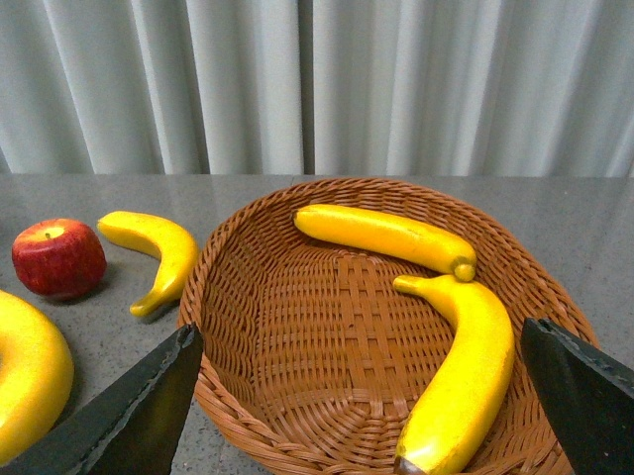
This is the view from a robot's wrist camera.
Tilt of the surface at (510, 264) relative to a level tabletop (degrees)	69 degrees
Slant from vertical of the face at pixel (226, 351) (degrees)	34 degrees
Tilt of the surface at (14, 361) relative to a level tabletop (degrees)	3 degrees
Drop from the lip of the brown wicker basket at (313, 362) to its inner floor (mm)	57 mm
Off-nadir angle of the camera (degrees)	61 degrees
